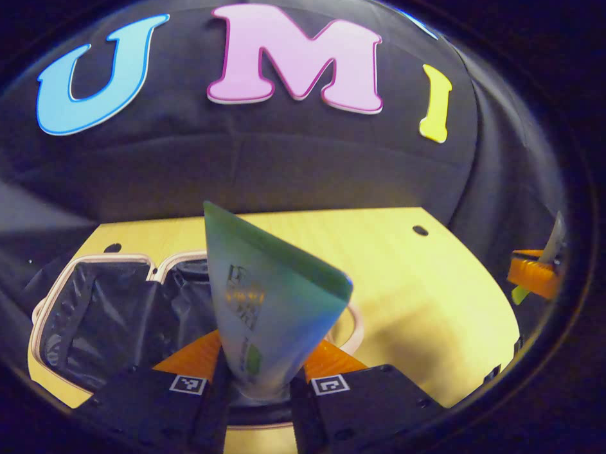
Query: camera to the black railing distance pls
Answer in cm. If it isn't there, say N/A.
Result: N/A
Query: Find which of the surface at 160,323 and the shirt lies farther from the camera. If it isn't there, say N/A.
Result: N/A
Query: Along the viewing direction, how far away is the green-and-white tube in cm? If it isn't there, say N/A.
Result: 5.7
